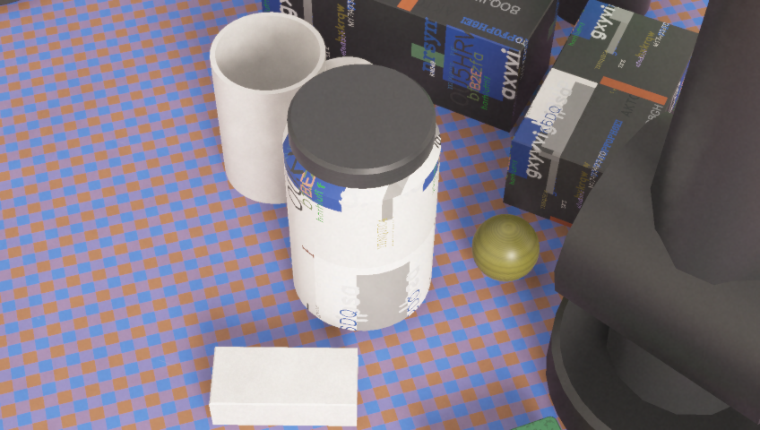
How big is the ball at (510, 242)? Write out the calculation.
Physical size ≈ 3.8 cm
Edge pixels: (482, 271), (529, 224)
Apparent size = √((529 - 482)² + (271 - 224)²) = 66 px
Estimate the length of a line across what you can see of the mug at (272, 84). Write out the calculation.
Physical size ≈ 10.3 cm
Edge pixels: (224, 162), (309, 24)
Apparent size = √((309 - 224)² + (162 - 24)²) = 162 px
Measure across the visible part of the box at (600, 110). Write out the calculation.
Physical size ≈ 14.8 cm
Edge pixels: (542, 217), (652, 18)
Apparent size = √((652 - 542)² + (217 - 18)²) = 227 px
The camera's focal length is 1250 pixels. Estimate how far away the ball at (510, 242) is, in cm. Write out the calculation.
Distance from the camera = focal length · physical size / apparent size = 1250 · 3.8 / 66 = 72.0 cm
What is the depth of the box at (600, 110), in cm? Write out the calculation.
Distance from the camera = focal length · physical size / apparent size = 1250 · 14.8 / 227 = 81.5 cm
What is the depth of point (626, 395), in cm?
65.8
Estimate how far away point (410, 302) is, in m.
0.71
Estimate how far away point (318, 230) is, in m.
0.65
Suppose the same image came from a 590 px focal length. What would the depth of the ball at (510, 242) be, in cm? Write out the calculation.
Distance from the camera = focal length · physical size / apparent size = 590 · 3.8 / 66 = 34.0 cm
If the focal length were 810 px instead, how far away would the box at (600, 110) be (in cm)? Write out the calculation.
Distance from the camera = focal length · physical size / apparent size = 810 · 14.8 / 227 = 52.8 cm
